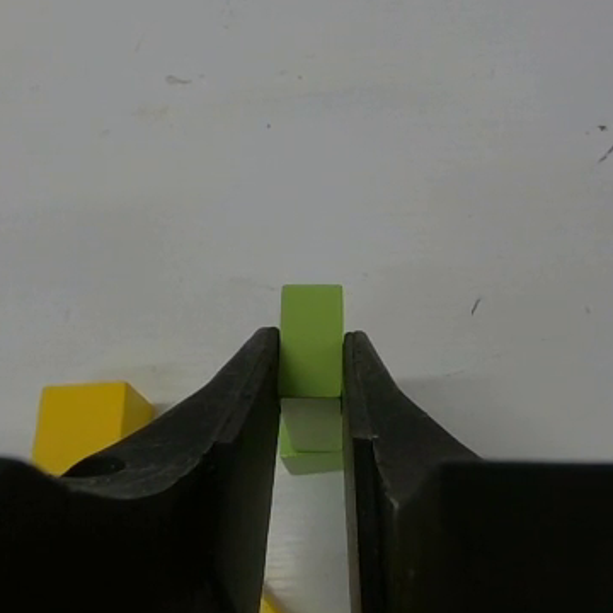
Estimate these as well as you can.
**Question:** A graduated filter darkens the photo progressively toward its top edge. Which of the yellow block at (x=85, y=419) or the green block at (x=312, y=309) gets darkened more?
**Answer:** the green block

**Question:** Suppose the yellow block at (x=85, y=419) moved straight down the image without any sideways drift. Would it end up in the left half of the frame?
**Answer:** yes

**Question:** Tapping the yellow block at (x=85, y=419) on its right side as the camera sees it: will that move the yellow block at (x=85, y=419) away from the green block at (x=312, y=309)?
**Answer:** yes

